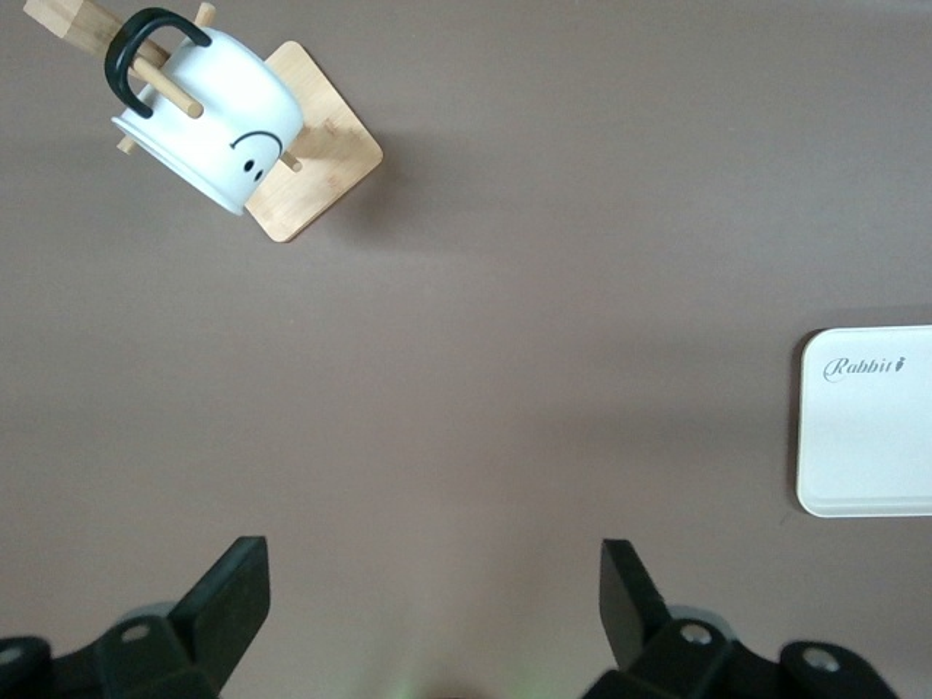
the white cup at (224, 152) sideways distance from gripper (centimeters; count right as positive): -14.7
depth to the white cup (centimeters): 35.9
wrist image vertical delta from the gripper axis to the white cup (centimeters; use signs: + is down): -17.5
